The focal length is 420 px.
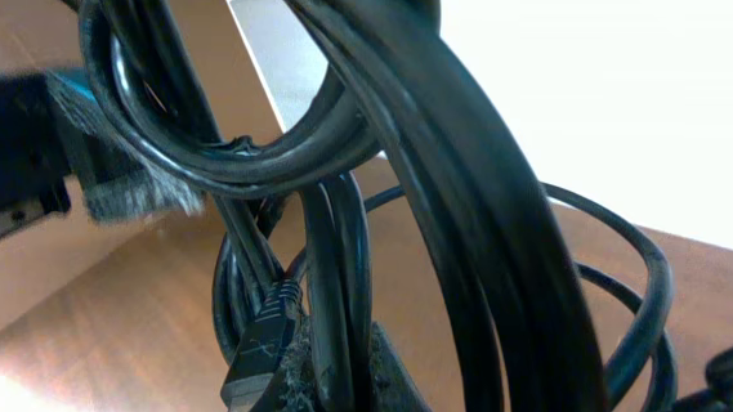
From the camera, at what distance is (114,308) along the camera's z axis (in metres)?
0.759

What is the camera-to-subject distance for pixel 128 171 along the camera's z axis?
174 mm

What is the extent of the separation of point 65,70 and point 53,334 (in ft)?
2.615

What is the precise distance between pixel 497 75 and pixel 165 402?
0.659m

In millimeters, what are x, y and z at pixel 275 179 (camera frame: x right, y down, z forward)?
(-19, -6, 87)

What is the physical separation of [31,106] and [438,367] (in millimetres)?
481

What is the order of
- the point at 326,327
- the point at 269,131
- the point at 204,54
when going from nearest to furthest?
the point at 326,327 → the point at 204,54 → the point at 269,131

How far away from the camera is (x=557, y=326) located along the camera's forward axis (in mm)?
62

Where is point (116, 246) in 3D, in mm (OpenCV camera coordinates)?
(-562, 91, 921)

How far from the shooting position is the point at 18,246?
78.3 centimetres

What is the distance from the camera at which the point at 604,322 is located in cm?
51.0

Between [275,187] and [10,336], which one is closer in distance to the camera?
[275,187]

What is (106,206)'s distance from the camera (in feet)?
0.571

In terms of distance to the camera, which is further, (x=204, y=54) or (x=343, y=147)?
(x=204, y=54)

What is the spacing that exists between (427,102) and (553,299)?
0.034 metres

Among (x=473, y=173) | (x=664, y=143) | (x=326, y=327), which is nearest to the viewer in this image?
(x=473, y=173)

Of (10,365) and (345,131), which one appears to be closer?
(345,131)

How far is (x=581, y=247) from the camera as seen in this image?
1.982 feet

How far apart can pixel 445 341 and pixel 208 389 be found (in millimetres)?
330

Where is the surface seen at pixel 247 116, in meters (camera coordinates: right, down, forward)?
(-0.306, -0.232, 1.066)

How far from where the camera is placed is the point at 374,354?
0.252 feet

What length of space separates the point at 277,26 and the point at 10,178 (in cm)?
81.1

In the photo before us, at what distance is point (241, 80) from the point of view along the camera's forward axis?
1.019 m
